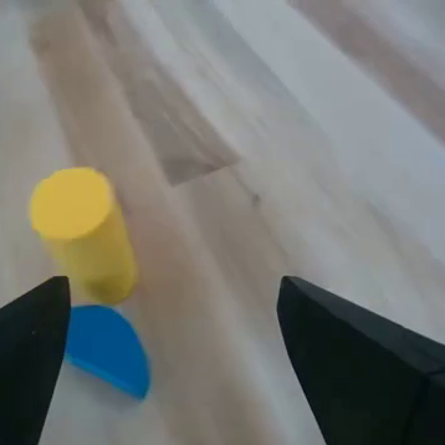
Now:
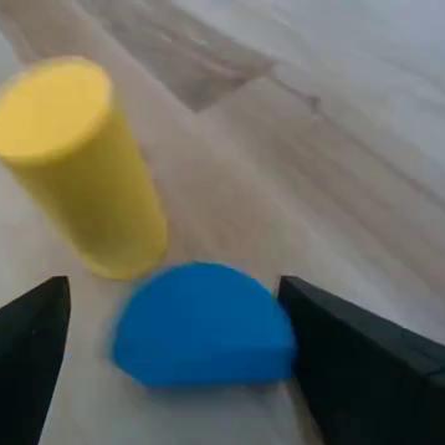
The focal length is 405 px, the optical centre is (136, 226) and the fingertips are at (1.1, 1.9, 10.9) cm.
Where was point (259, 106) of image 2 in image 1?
[217, 192]
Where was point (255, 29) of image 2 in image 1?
[234, 126]
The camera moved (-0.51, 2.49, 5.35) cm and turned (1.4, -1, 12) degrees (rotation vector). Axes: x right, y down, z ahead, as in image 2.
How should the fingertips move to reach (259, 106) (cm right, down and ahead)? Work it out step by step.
In image 1: (217, 192)
Lens distortion: small
With the camera's turn undone = (217, 192) rotated by (-1.4, 1, -12) degrees = (216, 185)
Shift in y = 185 - 106 = 79 px
Pixels from centre = 185 - 226 = -41 px
Depth = (focal length * move down - pixels from centre * move ahead) / shift = (405 * 2.49 - (-41) * 5.35) / 79 = (1008.45 - (-219.35)) / 79 = 1227.8 / 79 = 15.5 cm
Right of the camera = (x - centre x) * depth / focal length = (259 - 136) * 15.5 / 405 = 4.7 cm
Down from the camera = (y - centre y) * depth / focal length = (106 - 226) * 15.5 / 405 = -4.6 cm
From the fingertips = (right, down, depth) - fingertips = (4.7, -4.6, 15.5) - (1.1, 1.9, 10.9) = (3.6, -6.5, 4.6) cm
Between the fingers? no
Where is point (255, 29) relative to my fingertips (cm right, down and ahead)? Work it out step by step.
In image 1: (234, 126)
Lens distortion: small
With the camera's turn undone = (234, 126) rotated by (-1.4, 1, -12) degrees = (219, 117)
Shift in y = 117 - 29 = 88 px
Pixels from centre = 117 - 226 = -109 px
Depth = (focal length * move down - pixels from centre * move ahead) / shift = (405 * 2.49 - (-109) * 5.35) / 88 = (1008.45 - (-583.15)) / 88 = 1591.6 / 88 = 18.1 cm
Right of the camera = (x - centre x) * depth / focal length = (255 - 136) * 18.1 / 405 = 5.3 cm
Down from the camera = (y - centre y) * depth / focal length = (29 - 226) * 18.1 / 405 = -8.8 cm
From the fingertips = (right, down, depth) - fingertips = (5.3, -8.8, 18.1) - (1.1, 1.9, 10.9) = (4.2, -10.7, 7.2) cm
Between the fingers? no
